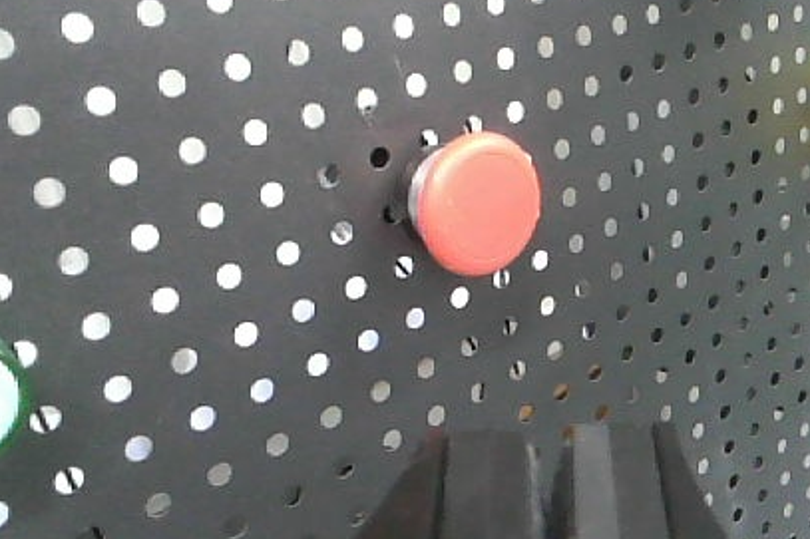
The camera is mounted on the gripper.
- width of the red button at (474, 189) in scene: 1.4 inches
